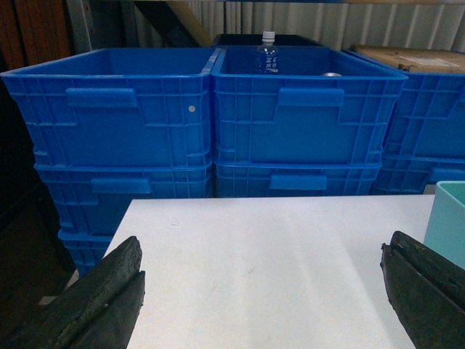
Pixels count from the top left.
remaining TCP advance to the blue box seen at [112, 107]: 37.9 cm
hand lateral shift for the blue box seen at [112, 107]: left by 20.1 cm
